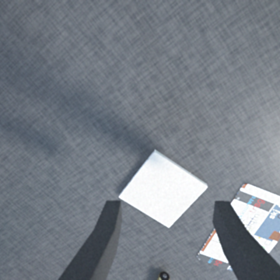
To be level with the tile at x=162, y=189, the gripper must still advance 4cm.
